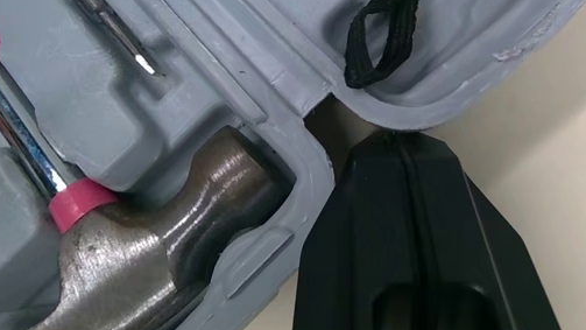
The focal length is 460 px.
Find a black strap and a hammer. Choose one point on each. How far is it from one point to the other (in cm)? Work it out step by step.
Black strap: pixel (397, 0), depth ≈ 9.7 cm
Hammer: pixel (136, 268), depth ≈ 9.0 cm
Difference in the image plane ≈ 7.5 cm
Depth difference = 9.7 − 9.0 = 0.7 cm
Straight-line distance = √(difference in the image plane² + depth difference²) = √(7.5² + 0.7²) = 7.5 cm
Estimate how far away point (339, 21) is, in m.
0.096
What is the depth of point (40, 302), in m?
0.099
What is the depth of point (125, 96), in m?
0.101
